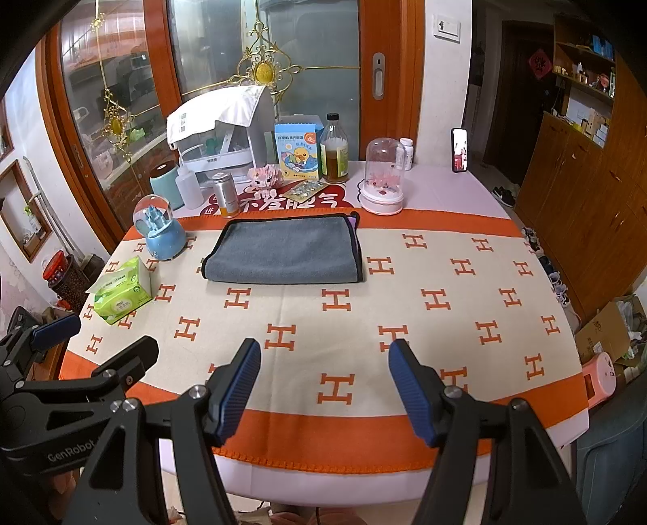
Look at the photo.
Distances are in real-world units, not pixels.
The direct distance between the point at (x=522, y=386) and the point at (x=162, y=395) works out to 0.578 meters.
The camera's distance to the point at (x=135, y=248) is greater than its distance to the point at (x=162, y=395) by 0.236 meters.
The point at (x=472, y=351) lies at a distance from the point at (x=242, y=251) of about 0.459 meters.
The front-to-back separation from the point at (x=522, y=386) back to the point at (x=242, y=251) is 0.206 meters.
